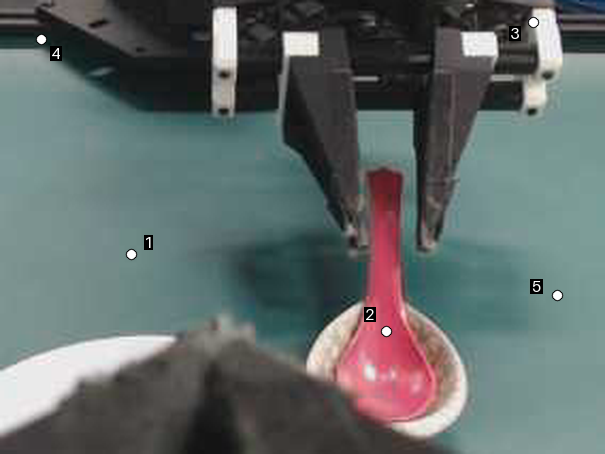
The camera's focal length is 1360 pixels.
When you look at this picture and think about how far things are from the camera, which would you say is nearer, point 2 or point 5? The nearer to the camera, of point 2 and point 5, is point 2.
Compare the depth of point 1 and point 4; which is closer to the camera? Of point 1 and point 4, the shallower in depth is point 1.
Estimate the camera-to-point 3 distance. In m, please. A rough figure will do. Seen from the camera, point 3 lies at a depth of 0.57 m.
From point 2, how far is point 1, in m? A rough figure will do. Measured in 3D, the distance from point 2 to point 1 is 0.16 m.
